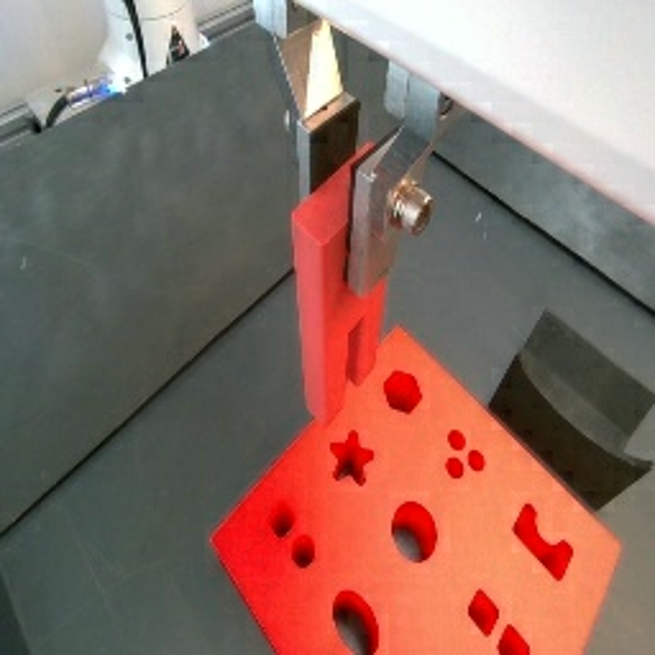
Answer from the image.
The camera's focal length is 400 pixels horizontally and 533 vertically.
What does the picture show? A metal gripper holds a red forked piece above a red board with variously shaped holes, with a dark curved block nearby on a grey surface.
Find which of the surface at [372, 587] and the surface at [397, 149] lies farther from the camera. surface at [372, 587]
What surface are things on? A dark grey, flat surface.
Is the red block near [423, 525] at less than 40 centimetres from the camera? Yep
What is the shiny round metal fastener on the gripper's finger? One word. Screw
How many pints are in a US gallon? There are 8 pints in a US gallon.
